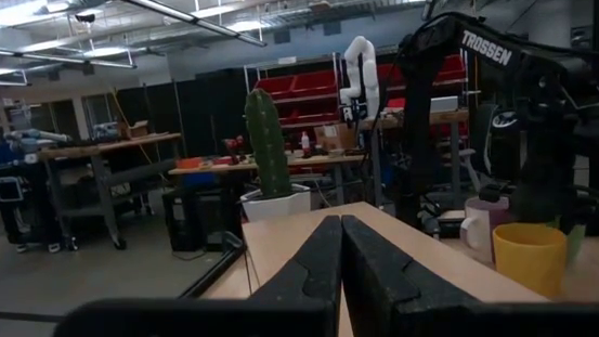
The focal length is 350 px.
### Along the viewing direction, how far away is the point at (265, 119)? Roughly is fine.
0.7 m

### Which is at less depth: the point at (382, 293) or the point at (106, 141)?
the point at (382, 293)

### How far from the camera would you say the point at (67, 91) is? Roughly is fine.
4.8 m

### Could you check which is nearer to the camera, the point at (374, 189) or the point at (232, 105)?
the point at (374, 189)

